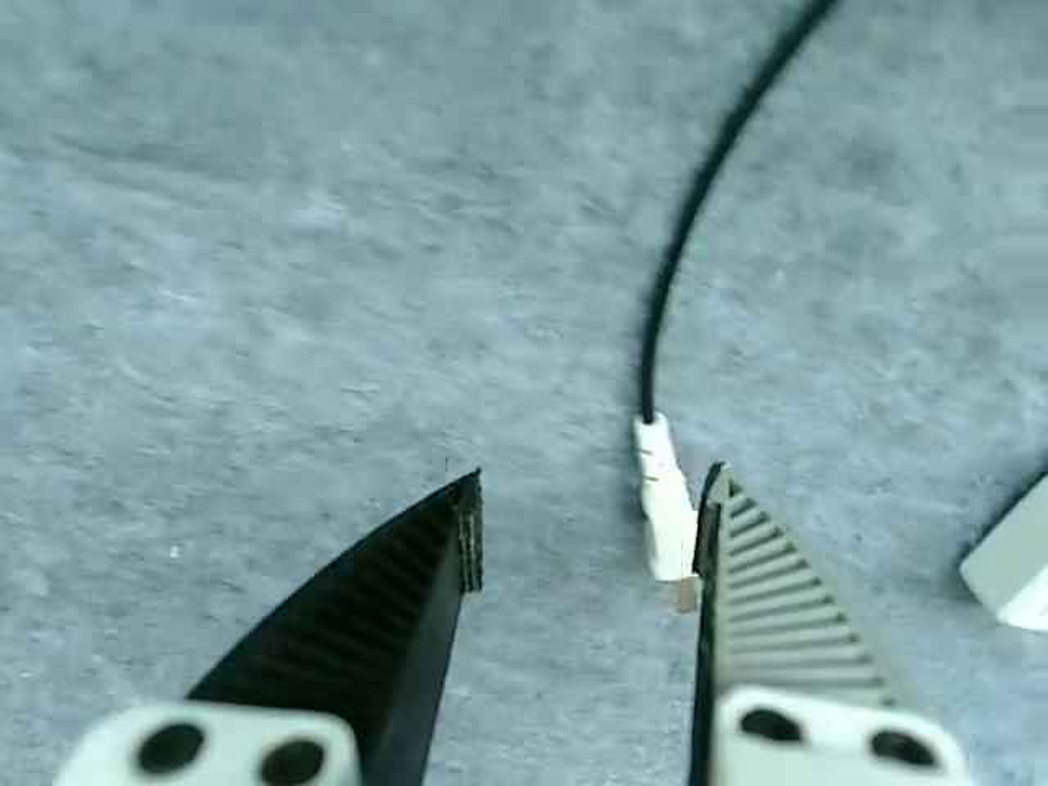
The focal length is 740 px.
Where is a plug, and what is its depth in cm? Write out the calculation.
Position in the image: (664, 513)
Opposite edges: (658, 413), (677, 582)
Apparent size = sqrt((677 - 658)^2 + (582 - 413)^2) = 170 px
True size: about 4.2 cm
Depth = focal length * true size / apparent size = 740 * 4.2 / 170 = 18.3 cm
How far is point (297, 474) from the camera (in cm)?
19.0
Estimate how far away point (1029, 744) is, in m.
0.24
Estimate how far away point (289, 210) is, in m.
0.15
